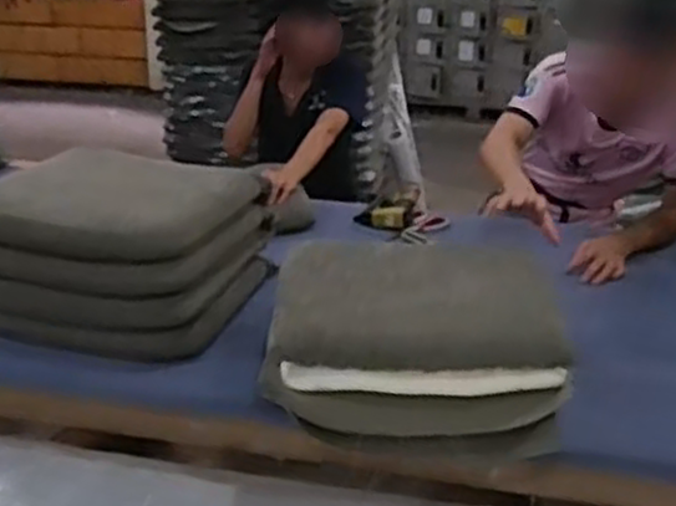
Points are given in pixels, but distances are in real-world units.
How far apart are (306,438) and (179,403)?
1.022 ft

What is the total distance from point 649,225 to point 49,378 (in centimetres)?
132.2

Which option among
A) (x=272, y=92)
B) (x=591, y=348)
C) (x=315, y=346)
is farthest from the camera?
(x=272, y=92)

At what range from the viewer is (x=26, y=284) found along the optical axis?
1642 millimetres

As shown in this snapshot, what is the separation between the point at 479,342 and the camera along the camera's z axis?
1334mm

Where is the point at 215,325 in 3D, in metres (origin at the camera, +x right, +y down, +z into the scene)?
(-0.219, 0.130, 1.660)

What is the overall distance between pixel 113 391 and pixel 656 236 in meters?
1.232

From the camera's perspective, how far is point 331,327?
1340 mm

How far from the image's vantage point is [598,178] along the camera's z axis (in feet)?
7.302

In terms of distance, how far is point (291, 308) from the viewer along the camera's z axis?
136.6 cm

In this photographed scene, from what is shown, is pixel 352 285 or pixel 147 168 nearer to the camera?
pixel 352 285

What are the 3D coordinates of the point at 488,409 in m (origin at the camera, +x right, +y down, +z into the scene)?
(0.212, 0.221, 1.296)

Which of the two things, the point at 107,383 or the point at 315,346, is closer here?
the point at 315,346

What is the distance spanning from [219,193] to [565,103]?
90.9 centimetres

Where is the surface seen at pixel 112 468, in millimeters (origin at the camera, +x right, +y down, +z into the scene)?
(-378, 362, 1559)

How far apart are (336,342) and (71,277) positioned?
1.850 ft

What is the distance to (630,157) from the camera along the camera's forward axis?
7.094 feet

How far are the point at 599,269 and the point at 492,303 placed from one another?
615 millimetres

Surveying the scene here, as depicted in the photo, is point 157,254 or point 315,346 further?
point 157,254

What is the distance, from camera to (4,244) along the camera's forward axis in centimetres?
161.9

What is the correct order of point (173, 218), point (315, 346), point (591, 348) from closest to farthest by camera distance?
point (315, 346), point (173, 218), point (591, 348)

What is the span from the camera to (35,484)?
59.17 inches

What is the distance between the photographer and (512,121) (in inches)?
78.68
